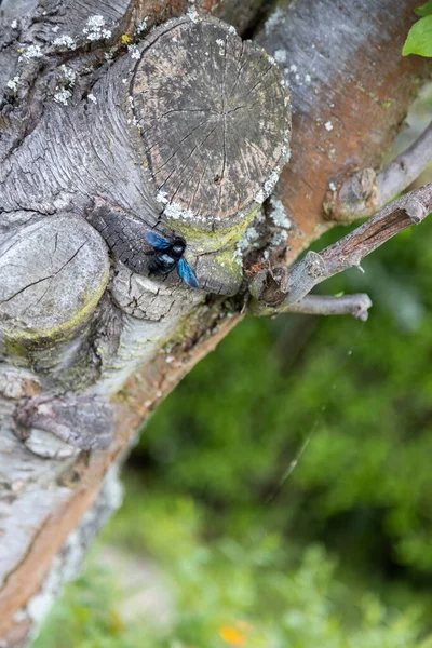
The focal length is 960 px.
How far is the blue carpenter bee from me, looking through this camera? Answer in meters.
The depth is 0.529 m.

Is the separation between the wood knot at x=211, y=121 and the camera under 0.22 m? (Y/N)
N.

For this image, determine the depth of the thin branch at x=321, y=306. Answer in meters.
I'd estimate 0.583 m.

